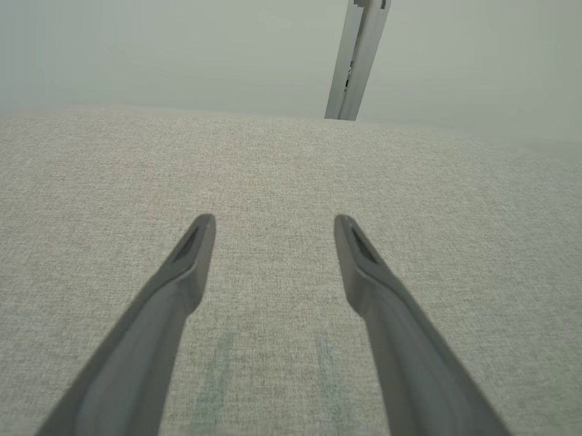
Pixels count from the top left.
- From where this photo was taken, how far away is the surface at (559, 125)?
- 74.5 cm
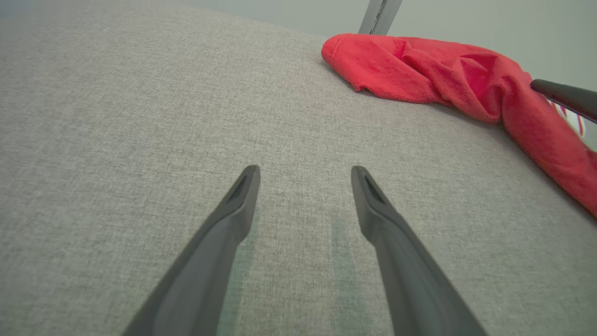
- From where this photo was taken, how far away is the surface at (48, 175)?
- 11.0 cm
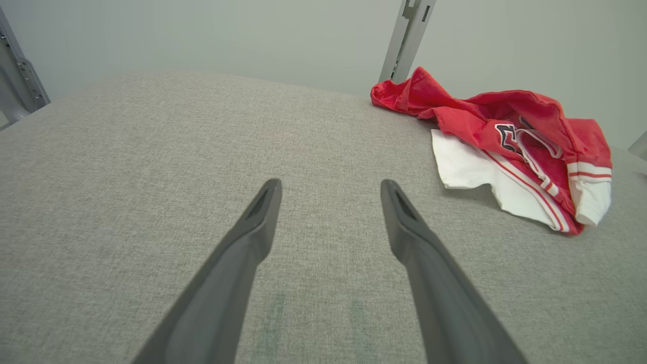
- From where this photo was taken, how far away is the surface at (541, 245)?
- 21.1 cm
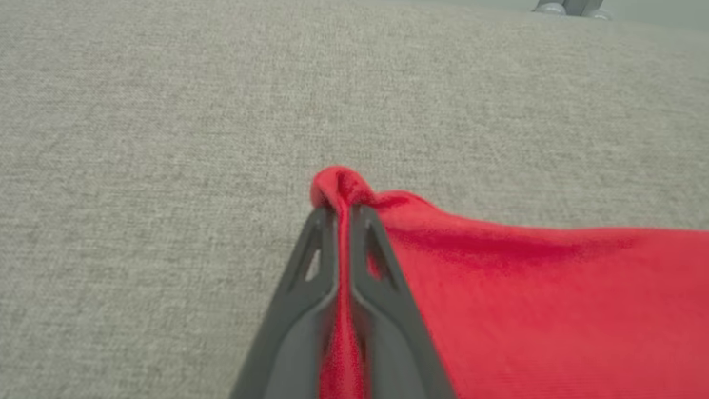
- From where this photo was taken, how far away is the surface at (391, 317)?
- 7.7 cm
